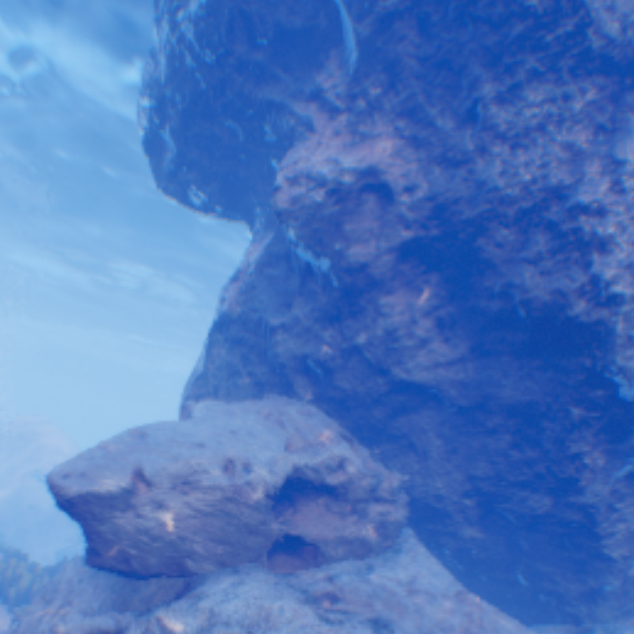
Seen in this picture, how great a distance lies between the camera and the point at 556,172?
834 centimetres

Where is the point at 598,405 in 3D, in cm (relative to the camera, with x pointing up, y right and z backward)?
(-98, 288, -838)

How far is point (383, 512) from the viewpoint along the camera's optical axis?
9.16m

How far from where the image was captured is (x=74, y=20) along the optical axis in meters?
17.0

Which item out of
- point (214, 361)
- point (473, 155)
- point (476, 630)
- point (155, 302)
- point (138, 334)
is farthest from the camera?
point (138, 334)

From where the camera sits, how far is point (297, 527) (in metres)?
8.73

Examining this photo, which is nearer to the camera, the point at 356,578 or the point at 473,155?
the point at 356,578

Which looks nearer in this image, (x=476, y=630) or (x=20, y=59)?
(x=476, y=630)

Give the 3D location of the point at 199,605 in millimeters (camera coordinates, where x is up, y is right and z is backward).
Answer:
(-2585, -1050, -6586)

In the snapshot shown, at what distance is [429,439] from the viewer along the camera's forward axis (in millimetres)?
9895

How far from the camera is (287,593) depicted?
289 inches

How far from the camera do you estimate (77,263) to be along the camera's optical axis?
35357 millimetres

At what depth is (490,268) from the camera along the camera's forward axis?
879 cm

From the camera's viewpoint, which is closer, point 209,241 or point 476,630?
point 476,630

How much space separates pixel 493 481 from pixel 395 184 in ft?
11.8

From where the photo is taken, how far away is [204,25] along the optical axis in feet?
32.1

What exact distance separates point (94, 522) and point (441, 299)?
4.62 m

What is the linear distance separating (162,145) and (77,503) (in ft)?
17.9

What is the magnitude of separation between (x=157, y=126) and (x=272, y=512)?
5.40m

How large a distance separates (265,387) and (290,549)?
2.43 m

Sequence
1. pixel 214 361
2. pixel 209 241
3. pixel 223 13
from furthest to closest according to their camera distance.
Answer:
pixel 209 241 → pixel 214 361 → pixel 223 13

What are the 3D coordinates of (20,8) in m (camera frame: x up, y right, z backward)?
(5.90, -5.99, -16.99)

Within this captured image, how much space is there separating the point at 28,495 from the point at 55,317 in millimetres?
25500
